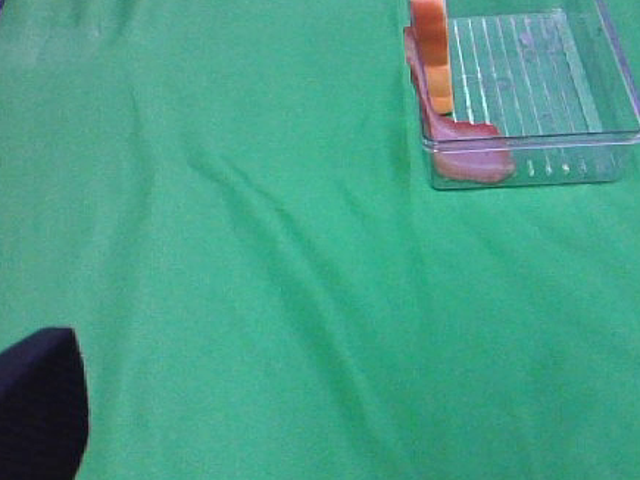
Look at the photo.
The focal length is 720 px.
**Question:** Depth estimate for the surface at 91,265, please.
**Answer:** approximately 44.4 centimetres

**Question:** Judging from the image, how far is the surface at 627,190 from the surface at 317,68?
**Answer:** approximately 23.4 centimetres

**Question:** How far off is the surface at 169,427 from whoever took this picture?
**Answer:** approximately 38.2 centimetres

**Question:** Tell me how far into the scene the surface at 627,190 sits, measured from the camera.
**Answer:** approximately 43.9 centimetres

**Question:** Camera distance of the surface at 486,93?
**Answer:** approximately 49.8 centimetres

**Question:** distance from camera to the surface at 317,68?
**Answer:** approximately 52.9 centimetres

